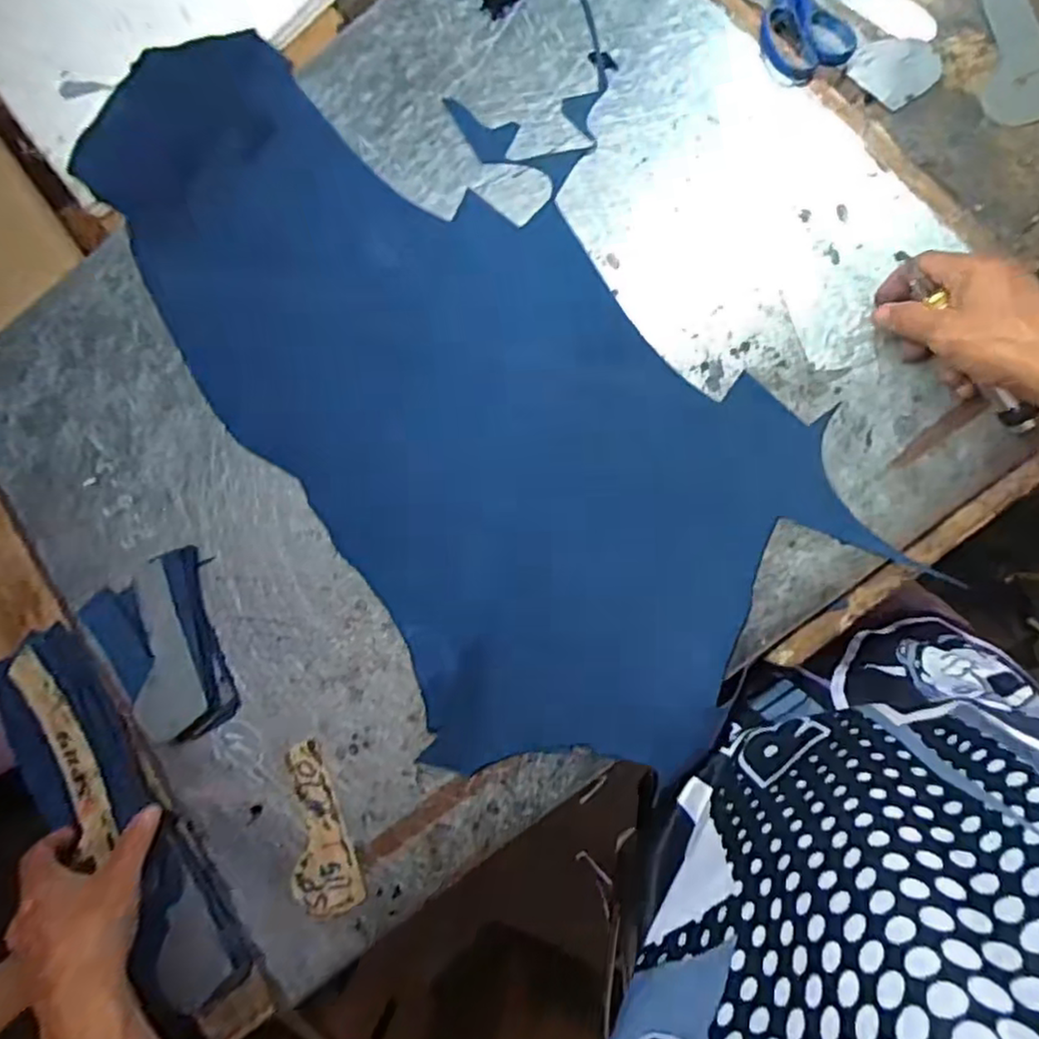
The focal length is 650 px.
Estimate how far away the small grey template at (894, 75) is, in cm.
52.2
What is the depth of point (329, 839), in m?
0.509
